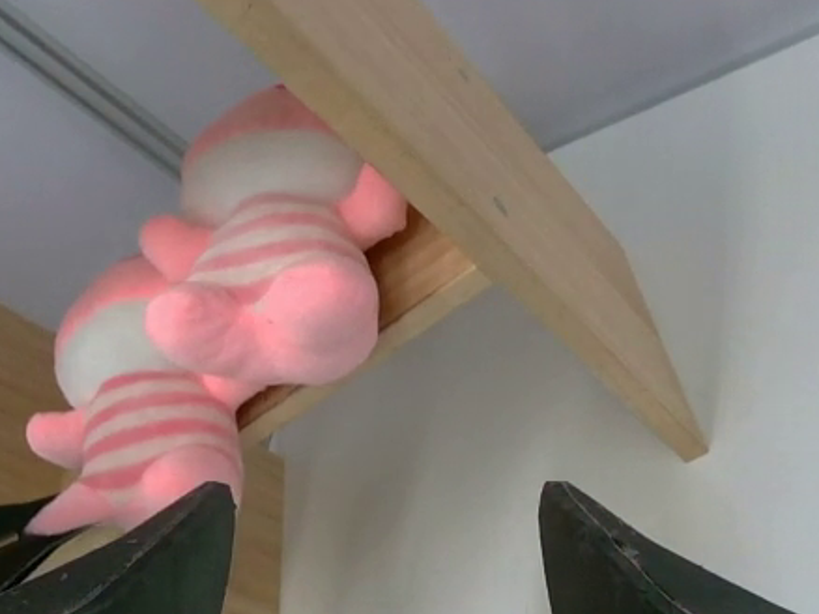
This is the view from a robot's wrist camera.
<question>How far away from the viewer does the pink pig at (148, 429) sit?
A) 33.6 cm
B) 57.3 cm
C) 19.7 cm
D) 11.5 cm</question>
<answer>A</answer>
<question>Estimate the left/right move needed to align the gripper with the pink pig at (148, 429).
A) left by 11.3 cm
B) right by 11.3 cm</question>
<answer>A</answer>
